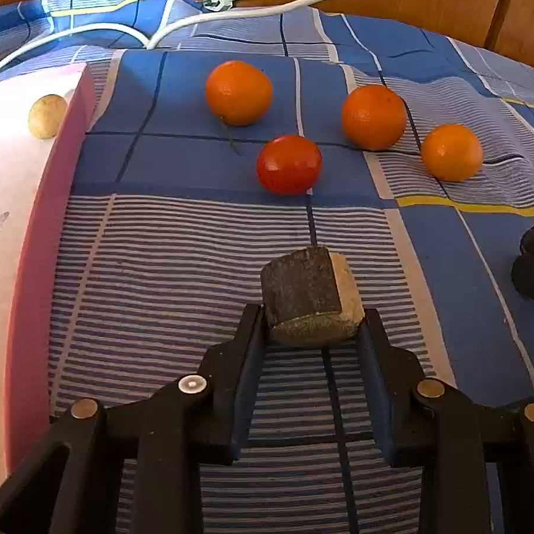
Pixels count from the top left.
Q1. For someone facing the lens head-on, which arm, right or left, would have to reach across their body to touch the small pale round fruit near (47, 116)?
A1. left

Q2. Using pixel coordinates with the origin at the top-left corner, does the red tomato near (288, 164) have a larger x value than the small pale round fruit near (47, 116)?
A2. yes

